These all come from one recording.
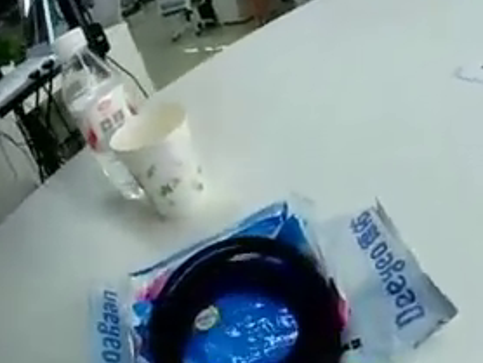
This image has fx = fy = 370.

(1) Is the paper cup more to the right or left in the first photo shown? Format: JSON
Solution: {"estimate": "left"}
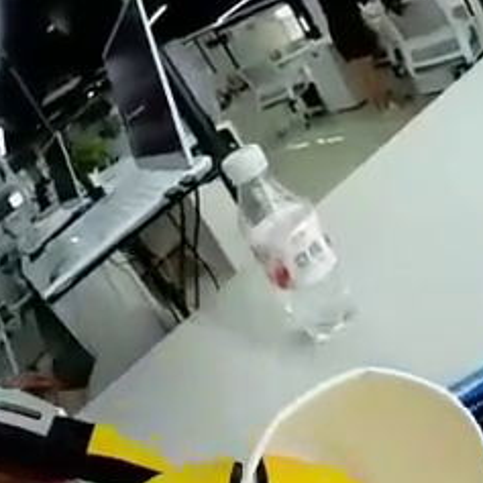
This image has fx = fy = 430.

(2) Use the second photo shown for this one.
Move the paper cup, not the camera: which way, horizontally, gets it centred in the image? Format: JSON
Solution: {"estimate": "left"}
